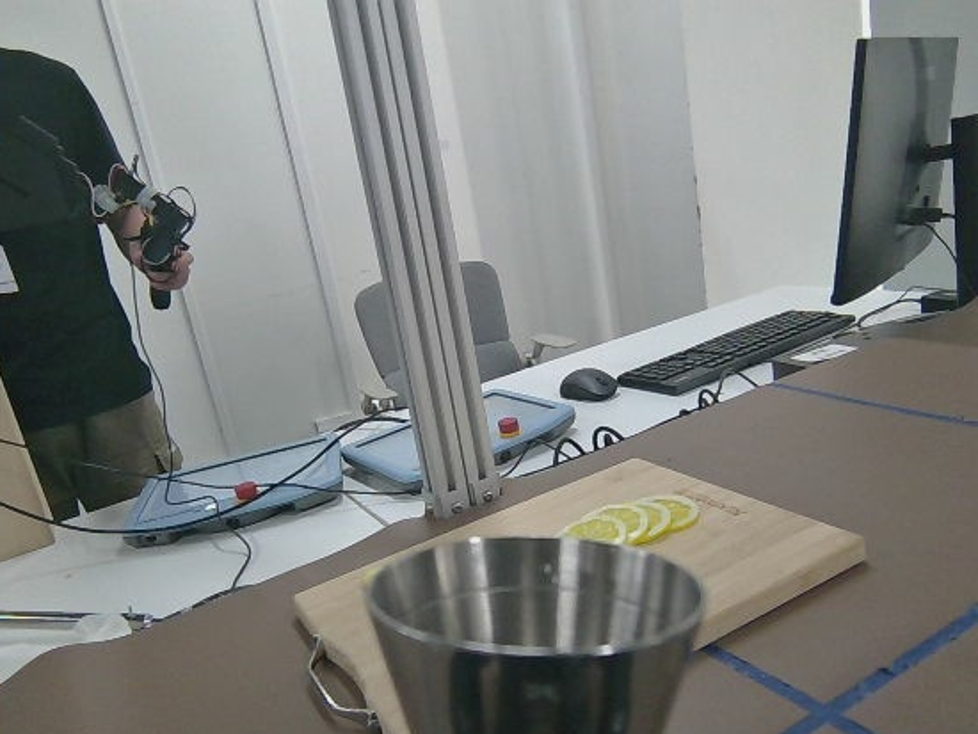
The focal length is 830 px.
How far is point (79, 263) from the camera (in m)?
1.501
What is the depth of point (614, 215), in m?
2.727
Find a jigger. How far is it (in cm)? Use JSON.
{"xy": [534, 653], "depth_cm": 17.5}
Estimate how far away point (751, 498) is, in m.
0.672
